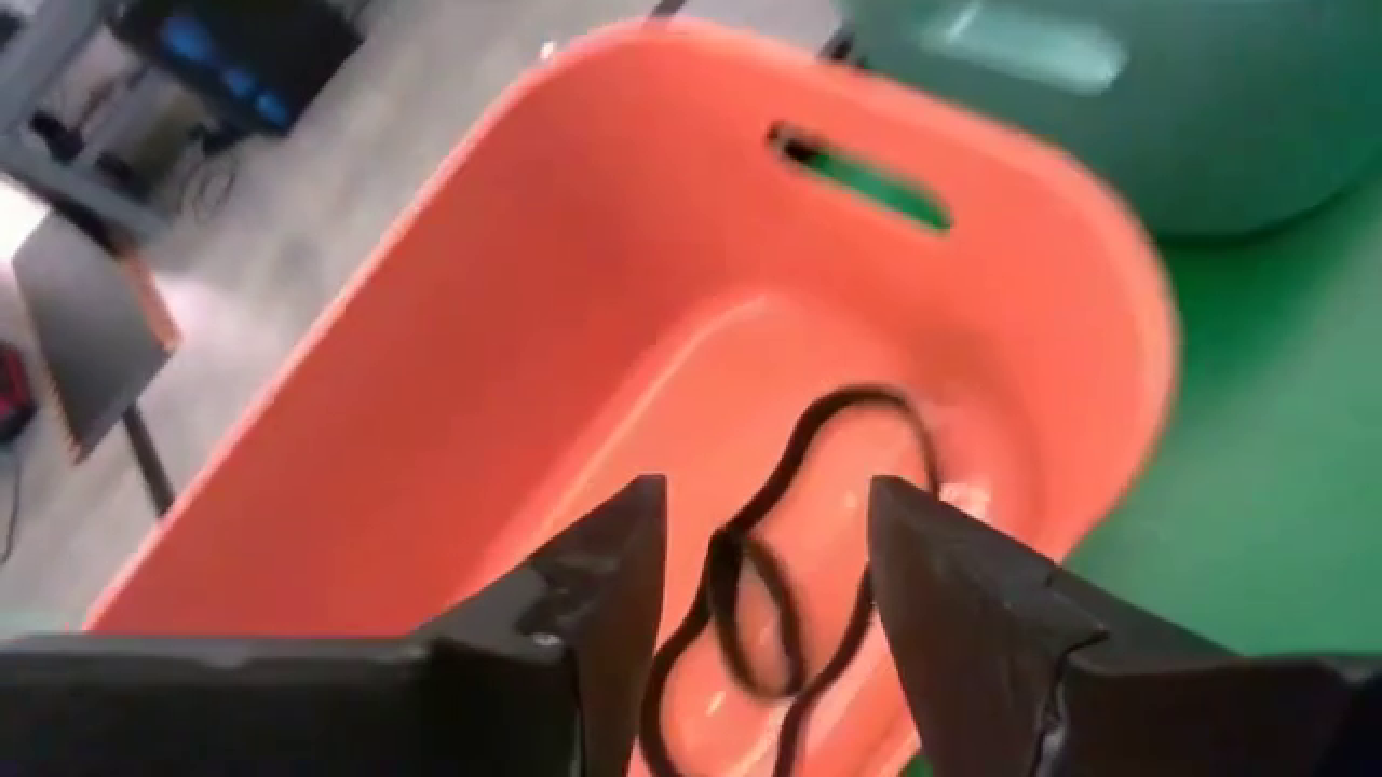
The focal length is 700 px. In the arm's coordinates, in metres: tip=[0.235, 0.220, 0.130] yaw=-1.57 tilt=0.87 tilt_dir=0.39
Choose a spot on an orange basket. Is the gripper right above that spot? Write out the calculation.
Orange basket: at (627, 288)
Where the gripper would land: (904, 619)
Offset right in the image: about -0.081 m
Offset up in the image: about 0.119 m
Image right, in the arm's axes = (cos(yaw), sin(yaw)) = (cos(-1.57), sin(-1.57)) = (0.001, -1.000)
Image up, in the arm's axes = (-sin(yaw), cos(yaw)) = (1.000, 0.001)
Move = offset right * image right + offset up * image up = -0.081 * (0.001, -1.000) + 0.119 * (1.000, 0.001) = (0.119, 0.081) m
Target = tip + move = (0.235, 0.220) + (0.119, 0.081) = (0.354, 0.301) m
Length of the move = sqrt(0.119^2 + 0.081^2) = 0.144 m
Lined up (within 0.02 m)? 0.144 >= 0.02, so no
